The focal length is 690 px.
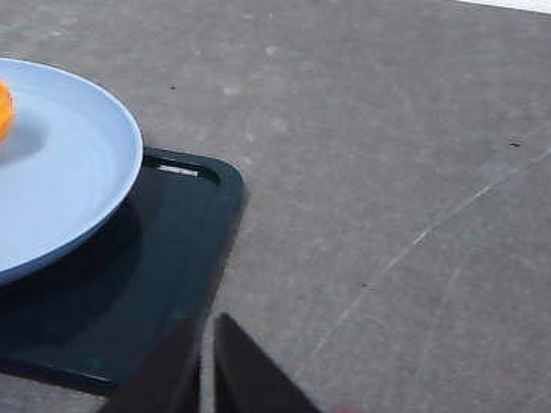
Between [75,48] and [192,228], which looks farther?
[75,48]

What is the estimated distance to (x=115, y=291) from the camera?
0.962 feet

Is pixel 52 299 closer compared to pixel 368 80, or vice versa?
pixel 52 299

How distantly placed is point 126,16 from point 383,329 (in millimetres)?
374

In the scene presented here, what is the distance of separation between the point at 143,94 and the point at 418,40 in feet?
0.862

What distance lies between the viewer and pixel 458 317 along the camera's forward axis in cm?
31.8

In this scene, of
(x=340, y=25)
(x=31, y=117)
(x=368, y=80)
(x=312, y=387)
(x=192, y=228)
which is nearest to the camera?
(x=312, y=387)

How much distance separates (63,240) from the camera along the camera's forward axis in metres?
0.270

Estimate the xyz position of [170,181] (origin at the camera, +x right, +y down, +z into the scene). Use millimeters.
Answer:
(-56, -14, 368)

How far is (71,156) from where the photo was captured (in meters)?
0.358

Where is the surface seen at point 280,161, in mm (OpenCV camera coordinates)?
(3, -27, 406)

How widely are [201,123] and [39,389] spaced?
220mm

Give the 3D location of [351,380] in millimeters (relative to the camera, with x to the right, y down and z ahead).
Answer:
(29, 67, 278)

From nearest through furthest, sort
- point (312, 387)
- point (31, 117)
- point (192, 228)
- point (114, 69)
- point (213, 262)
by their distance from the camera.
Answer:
1. point (312, 387)
2. point (213, 262)
3. point (192, 228)
4. point (31, 117)
5. point (114, 69)

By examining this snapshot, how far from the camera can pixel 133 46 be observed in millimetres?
513

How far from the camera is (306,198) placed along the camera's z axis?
37.7 cm

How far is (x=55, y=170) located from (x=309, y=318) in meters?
0.153

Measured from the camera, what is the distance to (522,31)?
642 millimetres

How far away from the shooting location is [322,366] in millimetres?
282

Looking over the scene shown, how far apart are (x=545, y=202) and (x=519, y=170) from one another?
33 mm

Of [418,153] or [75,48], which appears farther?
[75,48]

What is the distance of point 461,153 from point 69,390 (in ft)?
0.938

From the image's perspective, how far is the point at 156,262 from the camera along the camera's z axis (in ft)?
1.025
